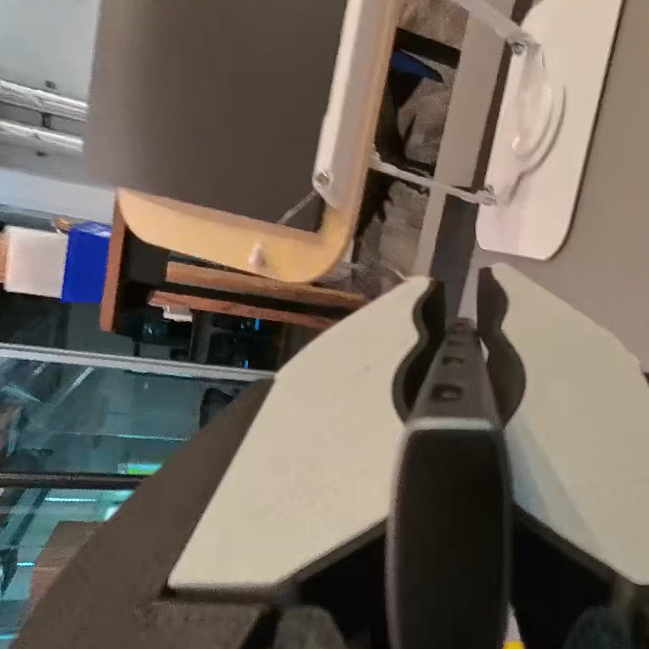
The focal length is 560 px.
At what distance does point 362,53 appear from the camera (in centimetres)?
36.9

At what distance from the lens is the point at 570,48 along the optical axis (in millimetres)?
408

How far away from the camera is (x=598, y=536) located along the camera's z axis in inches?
2.43

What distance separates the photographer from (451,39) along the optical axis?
2.93 m

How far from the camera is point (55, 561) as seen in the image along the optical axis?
3647 millimetres

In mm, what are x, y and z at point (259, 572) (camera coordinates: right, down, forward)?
(-6, 28, 68)

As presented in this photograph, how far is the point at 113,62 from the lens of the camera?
559 millimetres

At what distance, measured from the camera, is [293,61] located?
0.41 m

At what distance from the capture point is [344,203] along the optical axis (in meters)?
0.40

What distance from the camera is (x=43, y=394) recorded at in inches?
218.94

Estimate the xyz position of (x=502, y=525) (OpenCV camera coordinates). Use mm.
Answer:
(16, 18, 47)
